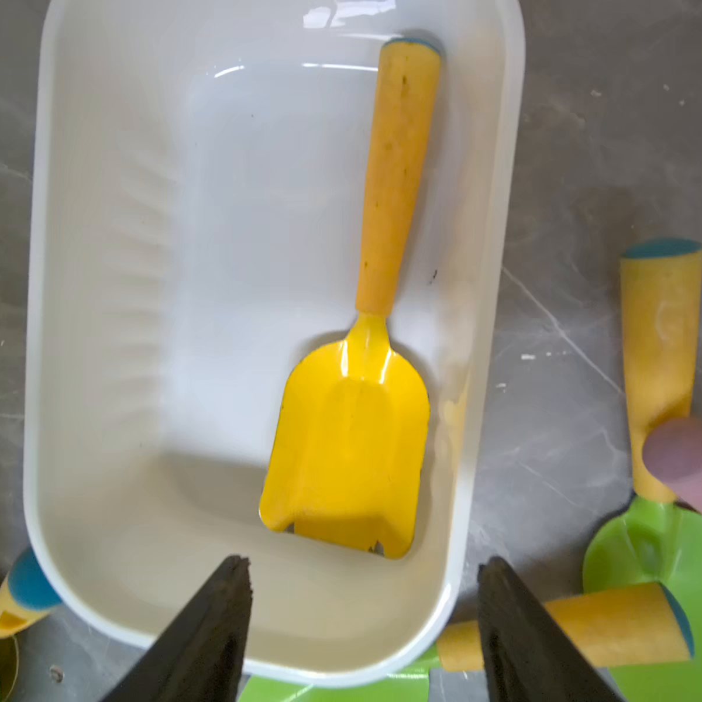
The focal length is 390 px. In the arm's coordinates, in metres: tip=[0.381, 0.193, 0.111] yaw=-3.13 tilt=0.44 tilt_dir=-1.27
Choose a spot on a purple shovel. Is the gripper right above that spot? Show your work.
Purple shovel: pixel (690, 457)
Going straight down, the gripper lands at: (377, 464)
Error right in the picture ≈ 0.112 m
Error up in the picture ≈ 0.015 m
Picture right, in the arm's axes = (cos(yaw), sin(yaw)) = (cos(-3.13), sin(-3.13)) = (-1.000, -0.012)
Picture up, in the arm's axes = (-sin(yaw), cos(yaw)) = (0.012, -1.000)
Move = error right × picture right + error up × picture up = 0.112 × (-1.000, -0.012) + 0.015 × (0.012, -1.000) = (-0.112, -0.016) m
Target = tip + move = (0.381, 0.193) + (-0.112, -0.016) = (0.269, 0.177) m
Distance to move = √((-0.112)² + (-0.016)²) = 0.113 m
Lined up (within 0.02 m)? 0.113 ≥ 0.02, so no
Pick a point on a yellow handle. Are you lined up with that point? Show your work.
Yellow handle: pixel (409, 59)
Going straight down, the gripper lands at: (377, 464)
Error right in the picture ≈ 0.012 m
Error up in the picture ≈ 0.153 m
Picture right, in the arm's axes = (cos(yaw), sin(yaw)) = (cos(-3.13), sin(-3.13)) = (-1.000, -0.012)
Picture up, in the arm's axes = (-sin(yaw), cos(yaw)) = (0.012, -1.000)
Move = error right × picture right + error up × picture up = 0.012 × (-1.000, -0.012) + 0.153 × (0.012, -1.000) = (-0.010, -0.153) m
Target = tip + move = (0.381, 0.193) + (-0.010, -0.153) = (0.371, 0.040) m
Distance to move = √((-0.010)² + (-0.153)²) = 0.153 m
Lined up (within 0.02 m)? 0.153 ≥ 0.02, so no
